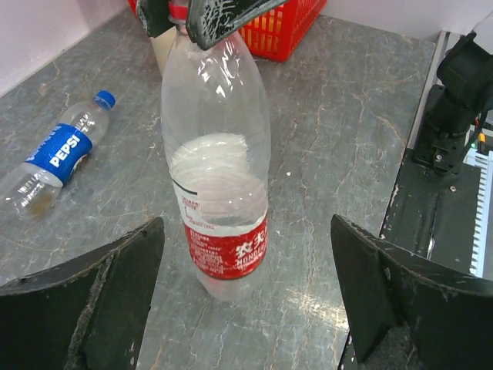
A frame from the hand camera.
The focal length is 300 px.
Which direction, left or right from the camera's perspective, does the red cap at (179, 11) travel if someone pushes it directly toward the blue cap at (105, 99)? Left.
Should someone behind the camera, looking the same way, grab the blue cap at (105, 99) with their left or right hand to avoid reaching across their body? Left.
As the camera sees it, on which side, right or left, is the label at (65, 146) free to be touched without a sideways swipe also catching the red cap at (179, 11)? Left.
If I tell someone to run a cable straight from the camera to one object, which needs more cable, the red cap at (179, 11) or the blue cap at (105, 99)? The blue cap.
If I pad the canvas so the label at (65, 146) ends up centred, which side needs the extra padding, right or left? Left.
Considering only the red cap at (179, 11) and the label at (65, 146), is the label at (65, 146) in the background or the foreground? The background.
